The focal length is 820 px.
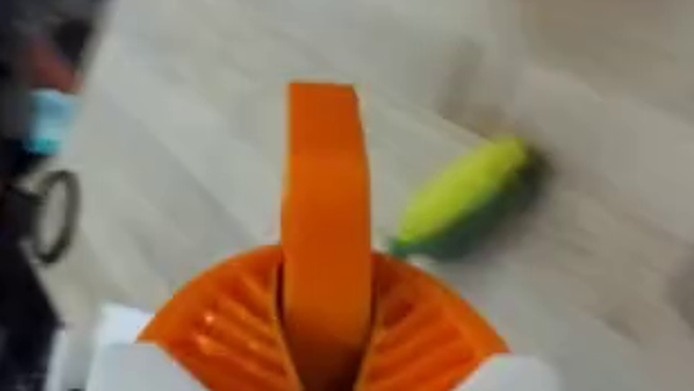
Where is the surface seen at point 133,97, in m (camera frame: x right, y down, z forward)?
(-0.208, -0.095, 0.792)

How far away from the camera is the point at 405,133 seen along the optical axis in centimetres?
49.9

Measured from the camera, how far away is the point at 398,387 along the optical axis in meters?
0.136

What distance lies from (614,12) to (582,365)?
17.1 cm

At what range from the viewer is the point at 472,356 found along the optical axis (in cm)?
14.2

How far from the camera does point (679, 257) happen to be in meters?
0.354

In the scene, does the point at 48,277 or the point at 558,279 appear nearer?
the point at 558,279

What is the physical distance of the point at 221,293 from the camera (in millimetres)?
156

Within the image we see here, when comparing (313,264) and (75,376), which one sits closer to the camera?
(313,264)

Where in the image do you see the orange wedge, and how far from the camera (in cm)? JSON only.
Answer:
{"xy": [326, 194], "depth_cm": 15.3}

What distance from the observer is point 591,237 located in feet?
1.273

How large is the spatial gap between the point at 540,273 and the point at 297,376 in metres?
0.274

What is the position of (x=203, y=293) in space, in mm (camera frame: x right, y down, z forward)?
(-28, 19, 157)

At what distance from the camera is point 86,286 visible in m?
0.768

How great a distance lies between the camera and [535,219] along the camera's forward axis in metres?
0.413

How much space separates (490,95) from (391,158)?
0.077 meters

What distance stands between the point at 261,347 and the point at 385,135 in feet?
1.233

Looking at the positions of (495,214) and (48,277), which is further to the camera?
(48,277)
